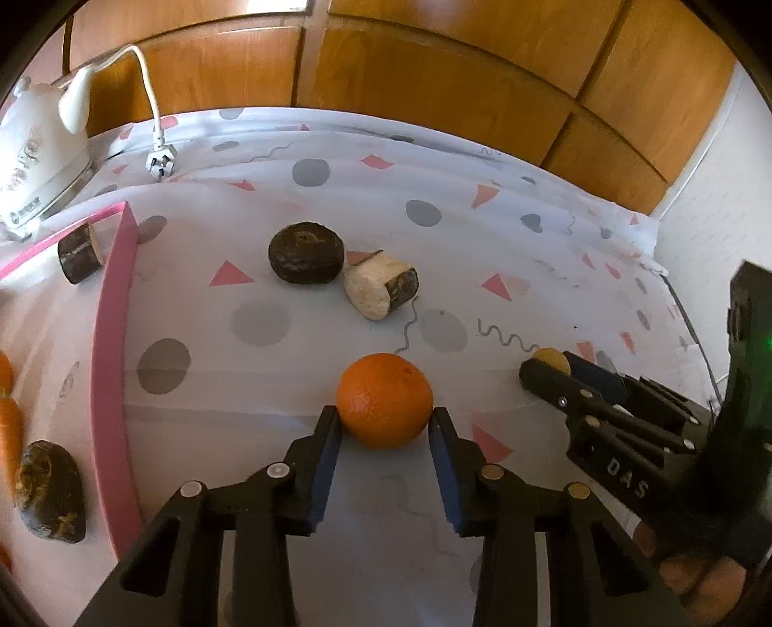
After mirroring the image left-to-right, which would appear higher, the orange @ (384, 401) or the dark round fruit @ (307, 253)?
the dark round fruit
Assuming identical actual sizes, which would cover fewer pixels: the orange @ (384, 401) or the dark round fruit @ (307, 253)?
the dark round fruit
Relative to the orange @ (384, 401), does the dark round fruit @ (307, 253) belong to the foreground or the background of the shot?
the background
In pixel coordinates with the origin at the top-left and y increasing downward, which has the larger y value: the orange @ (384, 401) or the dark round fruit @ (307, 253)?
the orange
